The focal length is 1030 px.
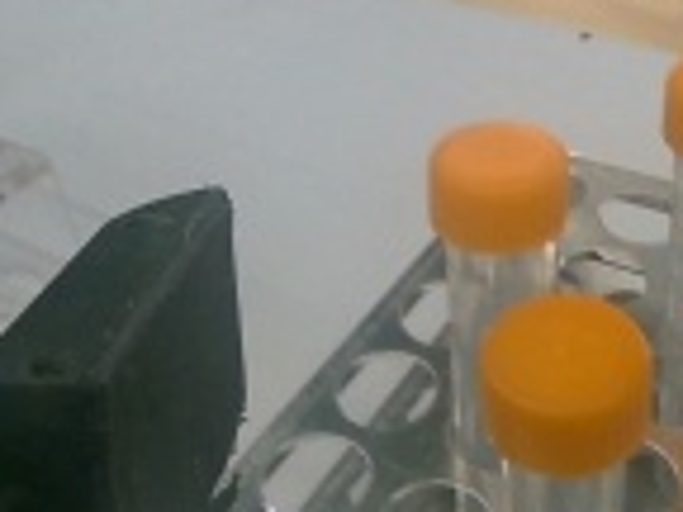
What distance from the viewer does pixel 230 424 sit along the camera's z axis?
0.099m

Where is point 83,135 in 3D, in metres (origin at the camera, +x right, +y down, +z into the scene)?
(-0.096, -0.046, 0.407)

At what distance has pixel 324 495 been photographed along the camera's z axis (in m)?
0.176

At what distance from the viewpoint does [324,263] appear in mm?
336

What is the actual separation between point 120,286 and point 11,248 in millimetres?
248

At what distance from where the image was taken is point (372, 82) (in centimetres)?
41.8

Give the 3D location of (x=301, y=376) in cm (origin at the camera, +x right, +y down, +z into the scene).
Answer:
(-1.1, 3.5, 30.0)

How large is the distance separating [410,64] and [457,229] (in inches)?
11.30

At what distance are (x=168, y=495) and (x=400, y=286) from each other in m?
0.135

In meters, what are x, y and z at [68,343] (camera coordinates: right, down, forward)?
(-0.019, 0.006, 0.077)

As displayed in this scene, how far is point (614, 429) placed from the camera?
0.116 meters

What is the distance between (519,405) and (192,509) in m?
0.042

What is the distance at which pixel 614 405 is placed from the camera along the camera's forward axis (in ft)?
0.374

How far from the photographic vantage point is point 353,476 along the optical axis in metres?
0.179

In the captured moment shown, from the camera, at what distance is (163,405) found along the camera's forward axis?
0.083 m

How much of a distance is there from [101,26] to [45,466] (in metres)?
0.423

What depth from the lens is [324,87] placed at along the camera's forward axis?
1.375 feet
